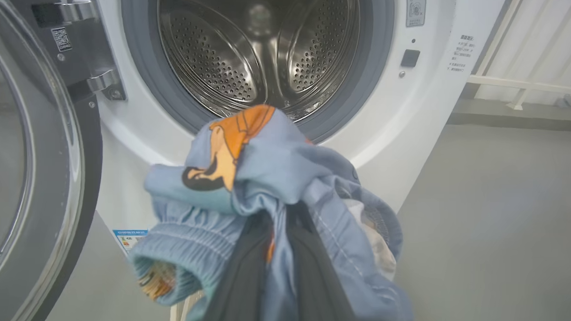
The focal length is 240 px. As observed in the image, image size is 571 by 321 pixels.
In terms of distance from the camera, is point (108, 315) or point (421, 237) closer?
point (108, 315)

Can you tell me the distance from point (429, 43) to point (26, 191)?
46.6 cm

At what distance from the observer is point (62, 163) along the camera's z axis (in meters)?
0.222

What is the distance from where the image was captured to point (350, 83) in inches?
13.69

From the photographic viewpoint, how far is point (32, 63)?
18.1 centimetres

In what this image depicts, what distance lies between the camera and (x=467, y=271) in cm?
56.9

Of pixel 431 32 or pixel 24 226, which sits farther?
pixel 431 32

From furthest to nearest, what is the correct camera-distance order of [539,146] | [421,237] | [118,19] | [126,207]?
[539,146]
[421,237]
[126,207]
[118,19]

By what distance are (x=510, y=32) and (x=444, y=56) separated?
4.277 feet

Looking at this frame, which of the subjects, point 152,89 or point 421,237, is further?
point 421,237

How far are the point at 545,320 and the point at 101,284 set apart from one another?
93.5 centimetres

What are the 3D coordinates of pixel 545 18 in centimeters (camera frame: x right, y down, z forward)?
(125.9, -68.8, 105.5)

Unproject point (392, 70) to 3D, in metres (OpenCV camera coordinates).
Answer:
(0.149, -0.125, 0.328)

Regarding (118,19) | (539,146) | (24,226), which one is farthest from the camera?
(539,146)

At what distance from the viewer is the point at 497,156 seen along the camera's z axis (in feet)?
3.416

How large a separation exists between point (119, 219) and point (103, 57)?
283mm

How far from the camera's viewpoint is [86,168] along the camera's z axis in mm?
256

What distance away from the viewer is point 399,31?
0.297 m

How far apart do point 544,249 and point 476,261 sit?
0.805ft

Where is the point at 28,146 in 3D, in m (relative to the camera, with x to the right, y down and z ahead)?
(-0.218, -0.012, 0.192)

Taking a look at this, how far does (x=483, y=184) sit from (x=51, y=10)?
45.83 inches

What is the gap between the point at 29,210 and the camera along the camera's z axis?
0.200 metres

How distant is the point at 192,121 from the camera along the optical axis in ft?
1.106
